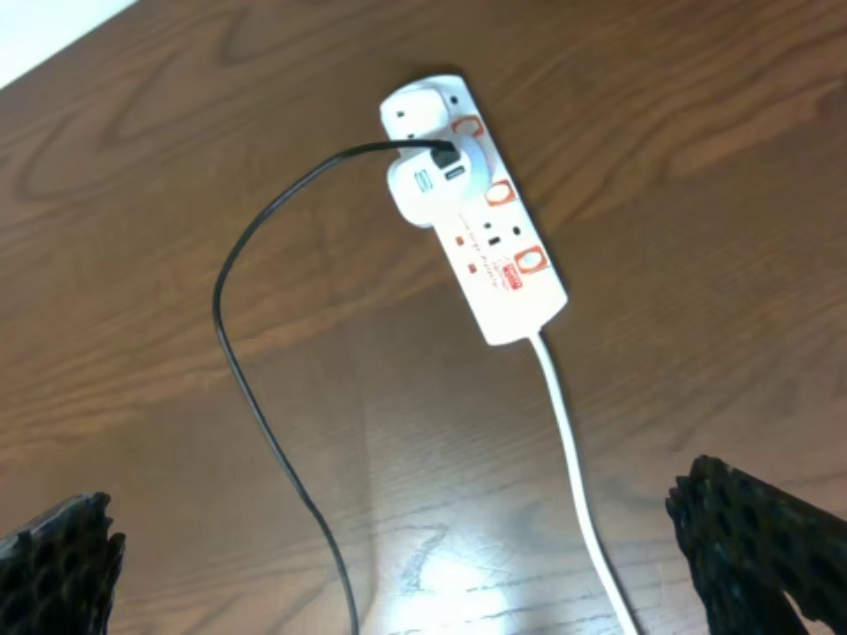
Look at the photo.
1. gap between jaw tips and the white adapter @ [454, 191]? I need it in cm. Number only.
32.1
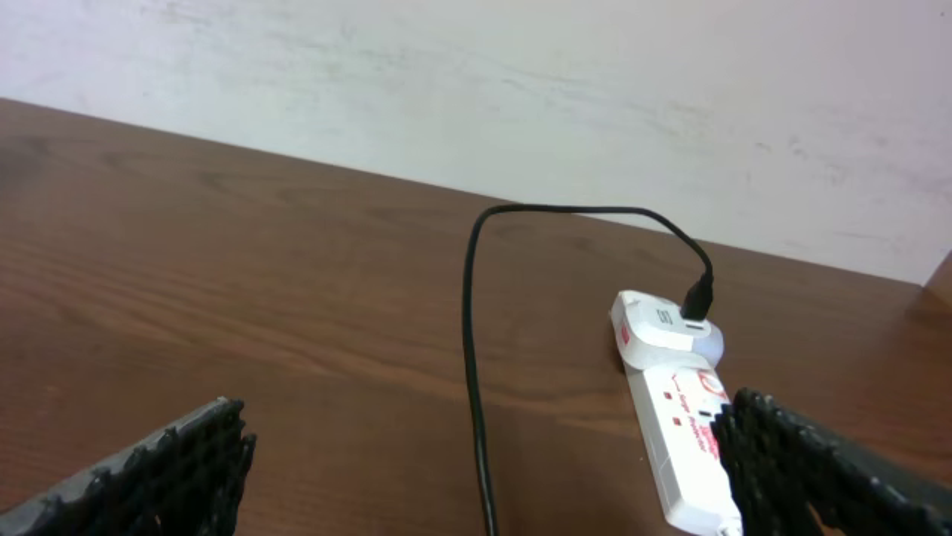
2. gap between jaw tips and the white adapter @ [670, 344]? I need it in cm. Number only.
27.5
